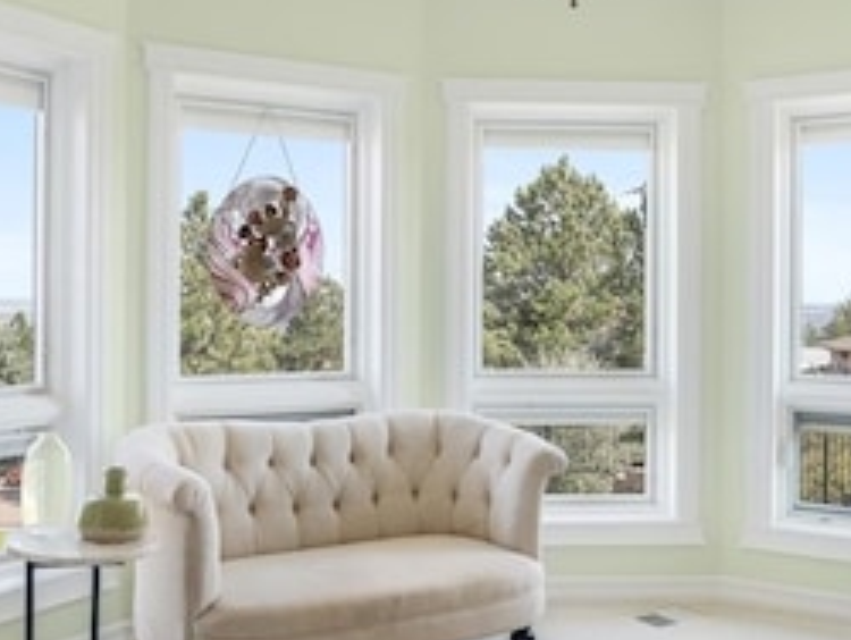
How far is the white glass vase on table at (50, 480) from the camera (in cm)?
297.7
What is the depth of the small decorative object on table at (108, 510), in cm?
286.7
